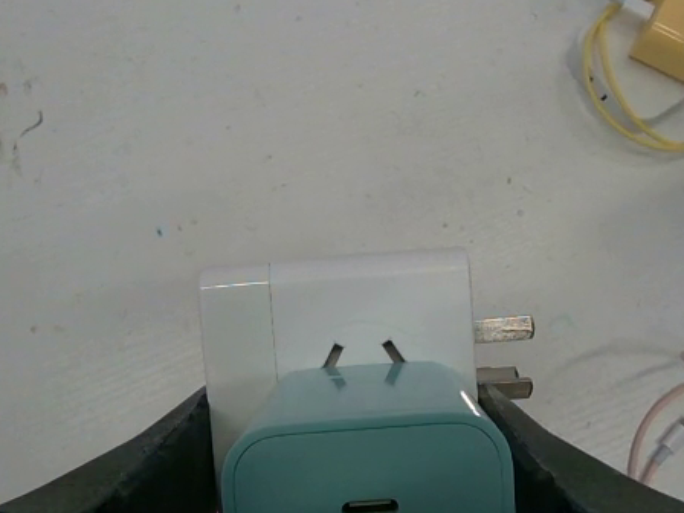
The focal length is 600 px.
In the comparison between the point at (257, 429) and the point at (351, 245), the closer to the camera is the point at (257, 429).
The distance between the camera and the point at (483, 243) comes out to 0.31 m.
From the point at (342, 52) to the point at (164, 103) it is 0.10 m.
